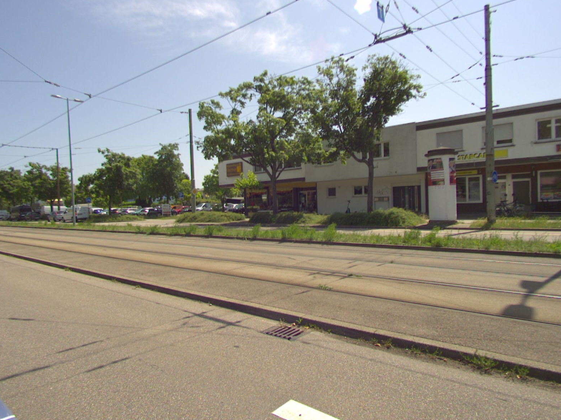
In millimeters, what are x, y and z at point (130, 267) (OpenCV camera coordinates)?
(-3924, 1453, 9127)

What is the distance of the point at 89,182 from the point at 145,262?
4161 centimetres

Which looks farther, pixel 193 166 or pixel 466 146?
pixel 193 166

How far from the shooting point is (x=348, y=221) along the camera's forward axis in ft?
73.9

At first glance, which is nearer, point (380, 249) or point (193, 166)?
point (380, 249)

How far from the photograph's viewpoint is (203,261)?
9704 mm

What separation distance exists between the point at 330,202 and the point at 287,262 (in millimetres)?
25502

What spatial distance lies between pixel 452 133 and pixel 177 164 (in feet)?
108

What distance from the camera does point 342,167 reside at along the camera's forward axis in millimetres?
31127

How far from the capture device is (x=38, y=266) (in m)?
10.3

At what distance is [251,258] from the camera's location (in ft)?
32.8

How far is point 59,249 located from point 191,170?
20029mm

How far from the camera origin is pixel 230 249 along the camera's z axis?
12.2 metres

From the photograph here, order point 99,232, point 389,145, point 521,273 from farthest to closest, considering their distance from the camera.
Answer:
point 389,145 > point 99,232 > point 521,273

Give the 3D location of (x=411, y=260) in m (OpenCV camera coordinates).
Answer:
(3.16, 1.20, 8.87)

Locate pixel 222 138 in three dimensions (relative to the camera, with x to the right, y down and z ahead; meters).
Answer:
(-4.17, -4.92, 25.22)

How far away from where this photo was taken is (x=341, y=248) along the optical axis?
452 inches

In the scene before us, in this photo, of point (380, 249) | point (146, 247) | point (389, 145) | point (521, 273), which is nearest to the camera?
point (521, 273)

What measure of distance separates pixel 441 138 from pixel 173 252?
2201 cm

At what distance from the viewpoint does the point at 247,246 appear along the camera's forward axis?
13.0 metres

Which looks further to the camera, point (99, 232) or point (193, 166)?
point (193, 166)

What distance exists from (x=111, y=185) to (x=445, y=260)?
4291cm

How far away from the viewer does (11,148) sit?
21422 mm
